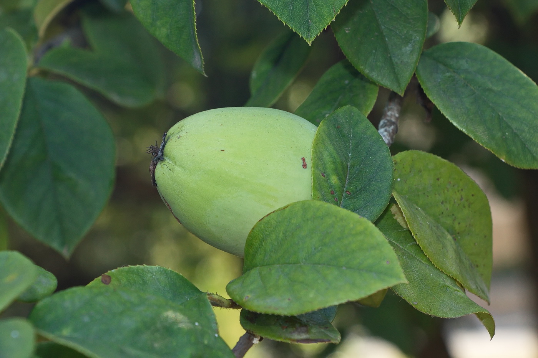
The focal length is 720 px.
Prompt: If you measured the blurred leaf at <130, 324> with a tape, what would you get along its longest side?
Response: 0.078 m.

Prompt: If you measured the green leaf at <313, 260> with a tape, what would you get along its longest side?
Response: 0.071 m.

Prompt: What's the green leaf at <313, 260>'s width?
Response: 0.045 m.

